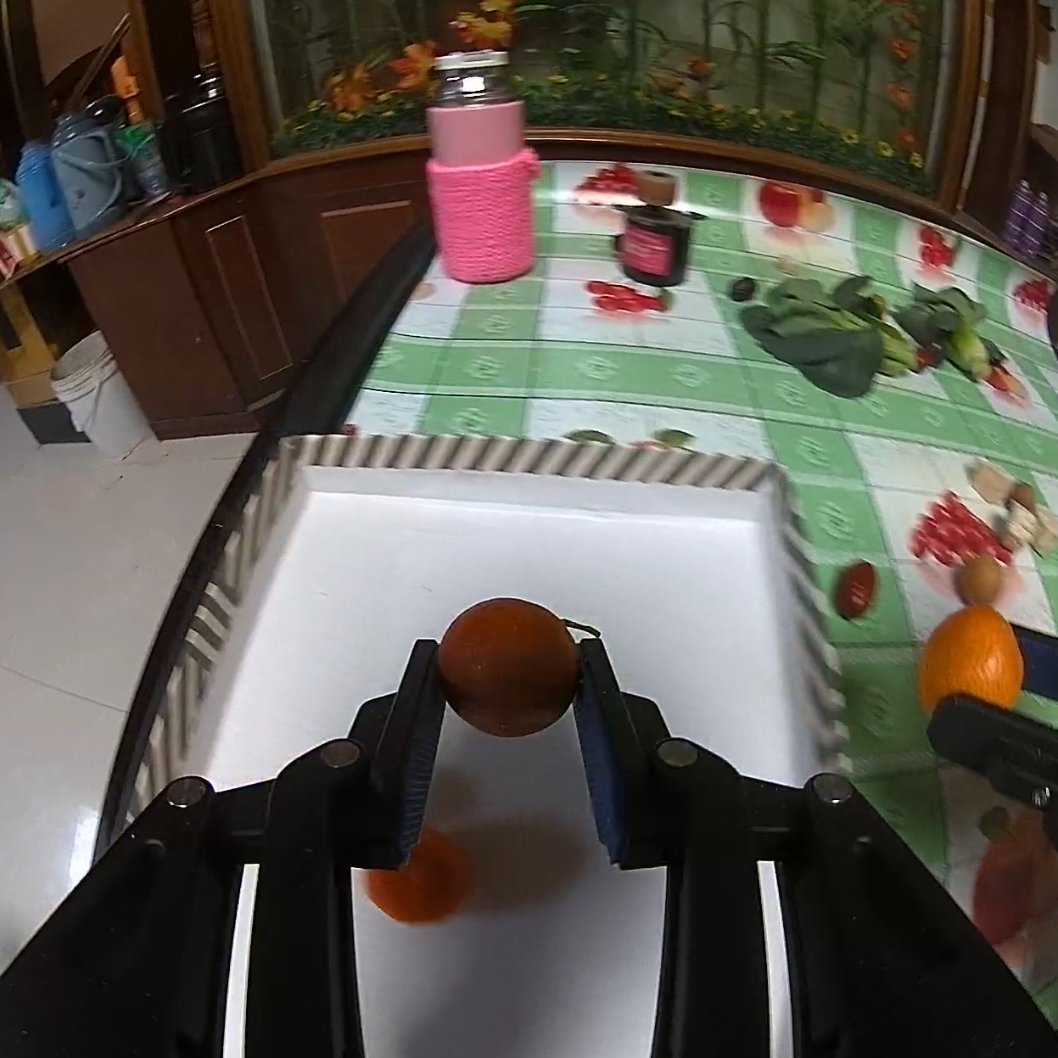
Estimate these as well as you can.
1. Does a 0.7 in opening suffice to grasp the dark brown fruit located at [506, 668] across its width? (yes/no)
No.
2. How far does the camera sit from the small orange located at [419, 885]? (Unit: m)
Around 0.123 m.
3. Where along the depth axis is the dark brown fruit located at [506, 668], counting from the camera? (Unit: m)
Around 0.100 m.
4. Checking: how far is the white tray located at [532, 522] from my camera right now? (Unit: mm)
Around 231 mm.
